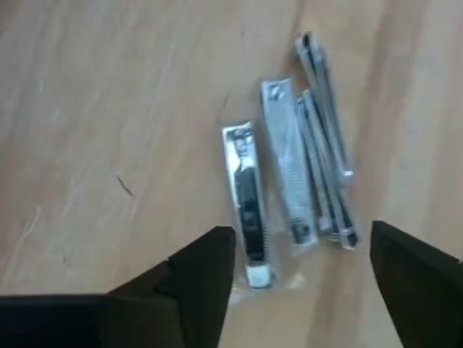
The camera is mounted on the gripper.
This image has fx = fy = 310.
1. Tell me how to nudge the arm so it's aiming right at the small shiny metal clipper at pixel x=238, y=139.
Options: right 2.7 cm, down 2.1 cm | left 2.7 cm, up 2.1 cm | right 2.7 cm, up 2.1 cm | left 2.7 cm, down 2.1 cm
left 2.7 cm, up 2.1 cm
2. Next target the silver nail clipper at pixel x=310, y=49: what gripper-frame move gets the fingertips there?
Options: right 0.9 cm, up 6.2 cm, forward 7.6 cm | right 0.9 cm, down 6.2 cm, forward 7.6 cm
right 0.9 cm, up 6.2 cm, forward 7.6 cm
3. In gripper-forward terms, how far away is the small shiny metal clipper at pixel x=238, y=139 from the tips?
Options: 5.0 cm | 9.0 cm | 16.2 cm
5.0 cm
